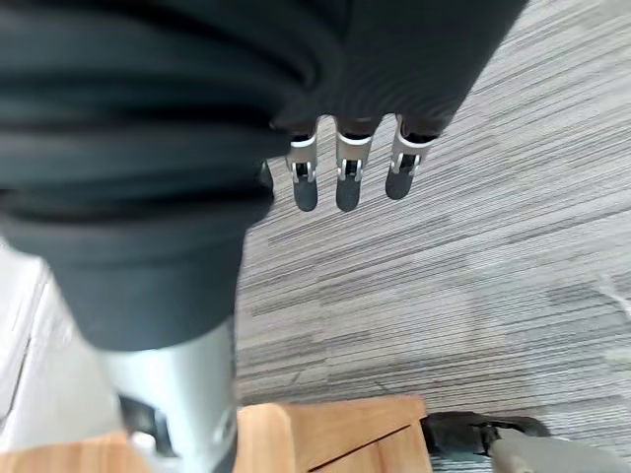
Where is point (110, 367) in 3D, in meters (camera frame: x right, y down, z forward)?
(-0.049, 0.029, 0.073)

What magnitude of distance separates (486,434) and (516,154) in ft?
1.838

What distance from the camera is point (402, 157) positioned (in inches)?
5.45

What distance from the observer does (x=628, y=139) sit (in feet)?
1.842

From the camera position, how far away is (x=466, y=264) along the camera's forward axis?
2.065 feet

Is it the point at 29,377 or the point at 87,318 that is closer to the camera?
the point at 87,318

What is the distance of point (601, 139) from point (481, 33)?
783 mm

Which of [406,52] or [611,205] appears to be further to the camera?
[611,205]

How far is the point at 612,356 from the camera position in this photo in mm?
479

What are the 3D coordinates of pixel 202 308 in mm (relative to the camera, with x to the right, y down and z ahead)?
(-24, 14, 69)

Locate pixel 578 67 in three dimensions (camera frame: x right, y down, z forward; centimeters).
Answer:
(59.8, -40.0, 64.5)

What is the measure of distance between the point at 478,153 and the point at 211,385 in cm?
78.2

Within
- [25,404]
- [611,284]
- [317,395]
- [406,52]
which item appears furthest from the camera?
[317,395]

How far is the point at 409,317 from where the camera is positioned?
64.7 centimetres

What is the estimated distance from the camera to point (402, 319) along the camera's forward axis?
2.140ft

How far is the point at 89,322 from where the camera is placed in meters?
0.065

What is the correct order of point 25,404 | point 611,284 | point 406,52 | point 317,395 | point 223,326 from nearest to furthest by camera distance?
point 406,52, point 223,326, point 25,404, point 611,284, point 317,395

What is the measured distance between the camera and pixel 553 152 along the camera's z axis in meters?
0.619

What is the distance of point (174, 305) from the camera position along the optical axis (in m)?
0.065

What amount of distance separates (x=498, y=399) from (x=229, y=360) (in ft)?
2.046

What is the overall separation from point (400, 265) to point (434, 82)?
65.2cm

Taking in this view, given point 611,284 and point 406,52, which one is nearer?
point 406,52

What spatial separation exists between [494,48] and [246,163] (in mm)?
60
